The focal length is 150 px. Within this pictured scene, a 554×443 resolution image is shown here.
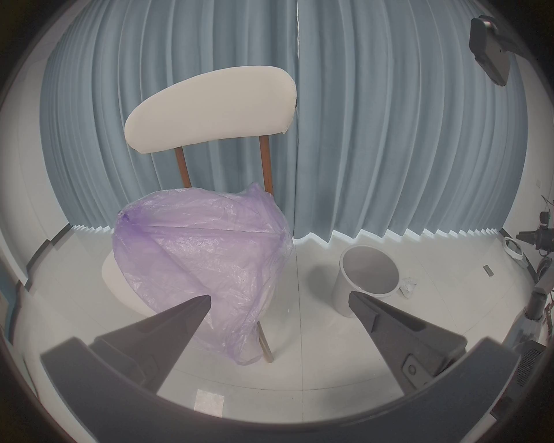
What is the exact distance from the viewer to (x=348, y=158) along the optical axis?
69.6cm

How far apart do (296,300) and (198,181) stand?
0.765m

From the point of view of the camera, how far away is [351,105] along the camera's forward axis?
55.2 centimetres

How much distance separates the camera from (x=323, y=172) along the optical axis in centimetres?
71.6

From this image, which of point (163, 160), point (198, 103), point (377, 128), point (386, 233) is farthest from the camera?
point (386, 233)

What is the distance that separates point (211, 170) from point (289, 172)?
38.2 cm

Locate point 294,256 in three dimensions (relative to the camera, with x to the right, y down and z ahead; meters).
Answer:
(0.104, 0.193, 0.821)

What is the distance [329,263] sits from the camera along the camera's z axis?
2.512ft

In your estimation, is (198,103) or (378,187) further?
(378,187)

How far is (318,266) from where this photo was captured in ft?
2.474

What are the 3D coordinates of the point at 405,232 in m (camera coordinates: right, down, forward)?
(0.985, 0.080, 0.913)

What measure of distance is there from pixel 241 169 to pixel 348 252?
0.618m

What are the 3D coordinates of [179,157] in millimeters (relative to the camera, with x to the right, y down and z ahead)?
(-335, -221, 434)

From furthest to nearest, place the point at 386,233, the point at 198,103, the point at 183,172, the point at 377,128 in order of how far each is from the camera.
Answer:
the point at 386,233 → the point at 377,128 → the point at 183,172 → the point at 198,103

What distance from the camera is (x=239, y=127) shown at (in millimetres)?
357

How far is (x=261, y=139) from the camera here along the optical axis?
39.5cm

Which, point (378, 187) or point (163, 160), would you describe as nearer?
point (163, 160)

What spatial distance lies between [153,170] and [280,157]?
0.719 metres

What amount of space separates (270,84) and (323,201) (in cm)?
61.8

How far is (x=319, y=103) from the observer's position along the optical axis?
537 millimetres

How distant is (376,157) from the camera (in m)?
0.597

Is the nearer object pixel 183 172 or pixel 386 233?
pixel 183 172

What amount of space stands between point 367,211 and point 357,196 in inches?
7.85
